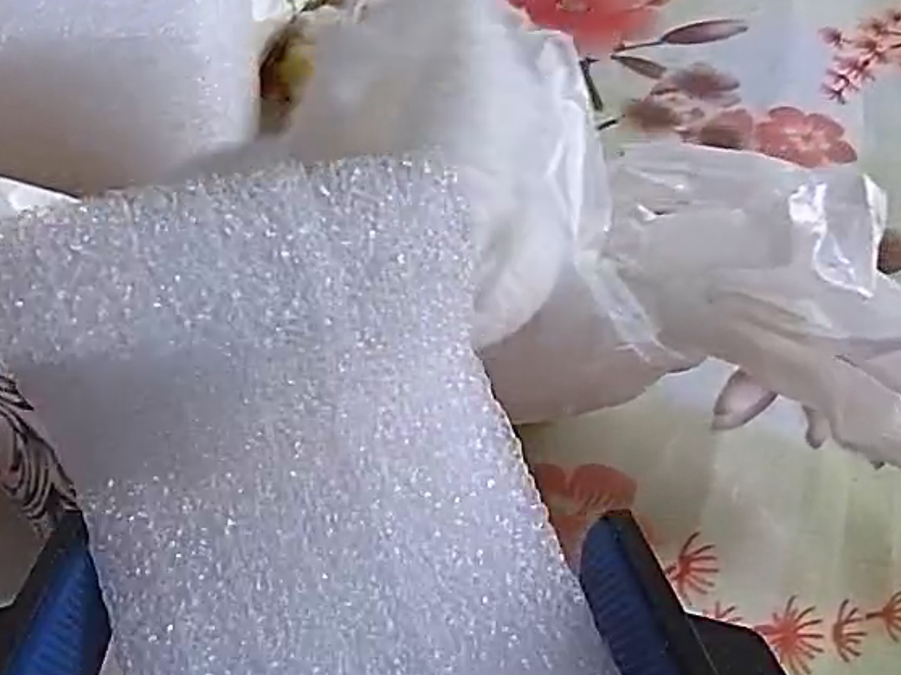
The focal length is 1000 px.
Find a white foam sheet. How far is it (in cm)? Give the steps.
Pixel: (326, 599)
Edges: (115, 657), (545, 516)
Size in pixels = √((545 - 115)² + (657 - 516)²) = 453 px
Real size ≈ 5.0 cm
Distance = focal length · real size / size in pixels = 1000 · 5.0 / 453 = 11.0 cm
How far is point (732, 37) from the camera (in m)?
0.31
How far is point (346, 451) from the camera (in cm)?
11.0
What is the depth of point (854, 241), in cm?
15.8
